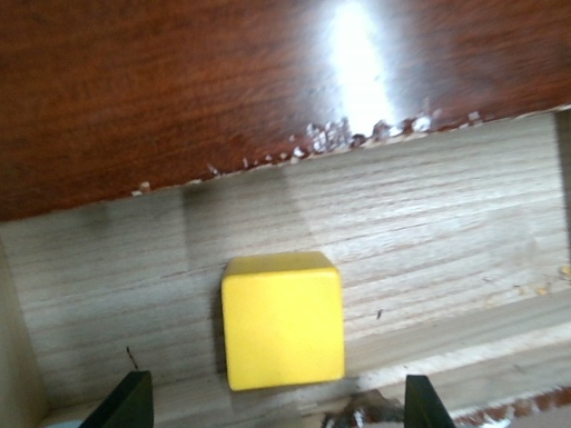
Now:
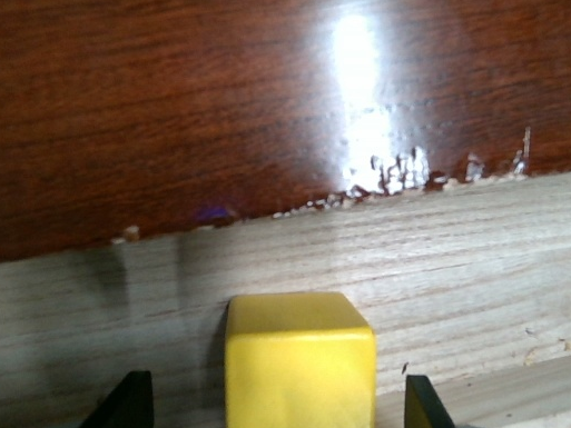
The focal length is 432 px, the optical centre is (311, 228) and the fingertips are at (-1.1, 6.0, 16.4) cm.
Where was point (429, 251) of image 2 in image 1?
[393, 214]
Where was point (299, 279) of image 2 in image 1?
[285, 242]
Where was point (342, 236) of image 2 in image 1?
[318, 204]
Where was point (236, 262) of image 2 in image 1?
[232, 230]
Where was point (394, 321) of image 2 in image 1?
[367, 274]
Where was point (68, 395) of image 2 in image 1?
[104, 343]
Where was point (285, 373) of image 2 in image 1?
[269, 305]
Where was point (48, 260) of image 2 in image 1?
[88, 221]
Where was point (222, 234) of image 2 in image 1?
[219, 206]
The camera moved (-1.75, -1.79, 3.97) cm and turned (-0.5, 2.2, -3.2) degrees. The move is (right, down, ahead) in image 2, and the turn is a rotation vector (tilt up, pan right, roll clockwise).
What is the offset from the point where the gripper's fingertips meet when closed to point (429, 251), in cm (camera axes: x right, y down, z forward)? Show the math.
In image 1: (393, 214)
Lens distortion: small
With the camera's turn undone = (393, 214) rotated by (0.5, -2.2, 3.2) degrees = (377, 214)
Parallax in x = 377 - 429 = -52 px
Pixels from centre = 377 - 311 = 66 px
Depth = (focal length * move right - pixels from centre * move ahead) / parallax = (432 * (-1.75) - 66 * 3.97) / (-52) = (-756 - 262.02) / (-52) = -1018.02 / (-52) = 19.6 cm
Right of the camera = (x - centre x) * depth / focal length = (429 - 311) * 19.6 / 432 = 5.4 cm
Down from the camera = (y - centre y) * depth / focal length = (251 - 228) * 19.6 / 432 = 1.0 cm
Offset = (right, down, depth) - fingertips = (5.4, 1.0, 19.6) - (-1.1, 6.0, 16.4) = (6.5, -5.0, 3.2) cm
Is that point where the fingertips would close? no
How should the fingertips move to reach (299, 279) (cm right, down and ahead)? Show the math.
In image 1: (285, 242)
Lens distortion: small
With the camera's turn undone = (285, 242) rotated by (0.5, -2.2, 3.2) degrees = (268, 236)
Parallax in y = 236 - 279 = -43 px
Pixels from centre = 236 - 228 = 8 px
Depth = (focal length * move down - pixels from centre * move ahead) / parallax = (432 * (-1.79) - 8 * 3.97) / (-43) = (-773.28 - 31.76) / (-43) = -805.04 / (-43) = 18.7 cm
Right of the camera = (x - centre x) * depth / focal length = (299 - 311) * 18.7 / 432 = -0.5 cm
Down from the camera = (y - centre y) * depth / focal length = (279 - 228) * 18.7 / 432 = 2.2 cm
Offset = (right, down, depth) - fingertips = (-0.5, 2.2, 18.7) - (-1.1, 6.0, 16.4) = (0.6, -3.8, 2.3) cm
Is that point where the fingertips would close? no
